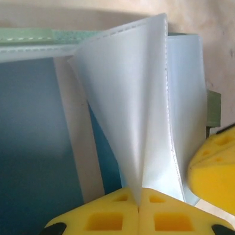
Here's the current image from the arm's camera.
gripper move toward the blue rectangular plastic card located at 10,159:
3.6 centimetres left / 3.2 centimetres up / 1.7 centimetres back
